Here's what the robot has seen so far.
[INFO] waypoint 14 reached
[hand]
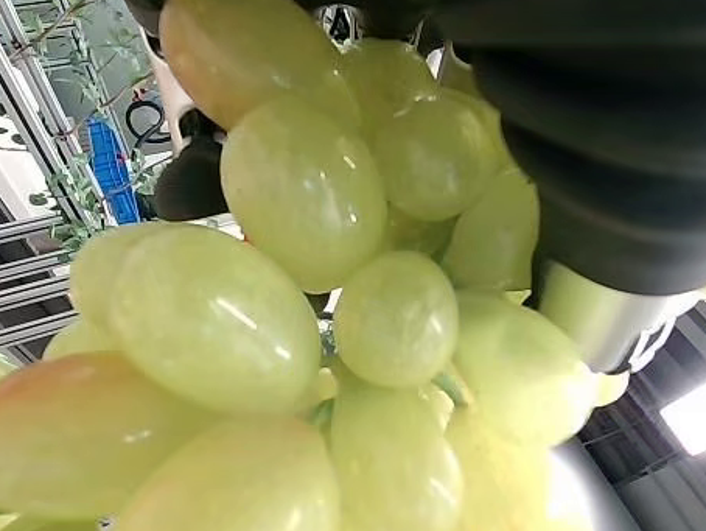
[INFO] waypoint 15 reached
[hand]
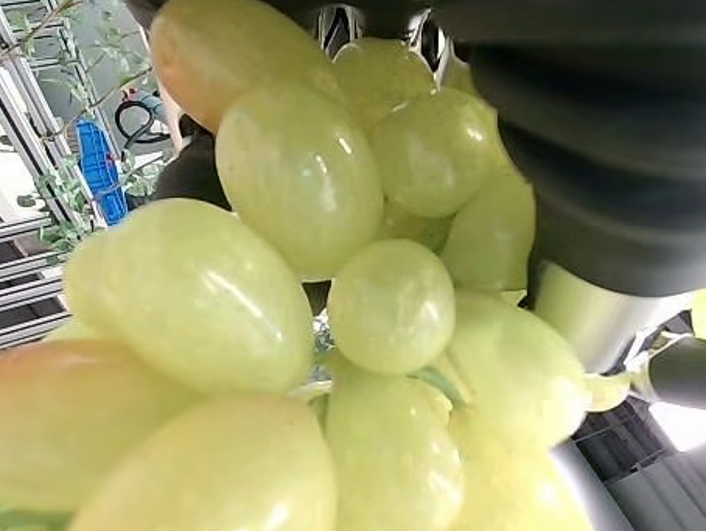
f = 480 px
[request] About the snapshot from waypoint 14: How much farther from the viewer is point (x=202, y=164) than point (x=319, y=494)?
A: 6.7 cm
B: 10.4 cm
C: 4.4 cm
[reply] A
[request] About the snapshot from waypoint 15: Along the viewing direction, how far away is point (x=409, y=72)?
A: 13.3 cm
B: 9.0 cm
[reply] B
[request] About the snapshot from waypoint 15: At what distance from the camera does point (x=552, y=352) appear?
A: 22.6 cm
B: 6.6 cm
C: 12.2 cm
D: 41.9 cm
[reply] B
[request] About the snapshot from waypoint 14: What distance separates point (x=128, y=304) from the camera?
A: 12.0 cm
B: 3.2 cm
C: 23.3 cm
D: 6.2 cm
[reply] D
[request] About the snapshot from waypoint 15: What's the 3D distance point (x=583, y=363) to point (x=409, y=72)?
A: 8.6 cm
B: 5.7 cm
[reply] B
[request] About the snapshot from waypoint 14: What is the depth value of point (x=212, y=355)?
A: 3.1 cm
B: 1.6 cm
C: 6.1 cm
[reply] C
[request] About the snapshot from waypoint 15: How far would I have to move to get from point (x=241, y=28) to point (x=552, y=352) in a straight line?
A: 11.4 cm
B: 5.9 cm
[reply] B
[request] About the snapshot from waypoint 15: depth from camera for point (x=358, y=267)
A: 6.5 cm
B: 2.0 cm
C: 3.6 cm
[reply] A
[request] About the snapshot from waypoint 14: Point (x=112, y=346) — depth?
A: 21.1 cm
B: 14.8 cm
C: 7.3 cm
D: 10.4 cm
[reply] C
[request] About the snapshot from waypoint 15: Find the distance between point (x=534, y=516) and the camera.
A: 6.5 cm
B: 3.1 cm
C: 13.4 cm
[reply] A
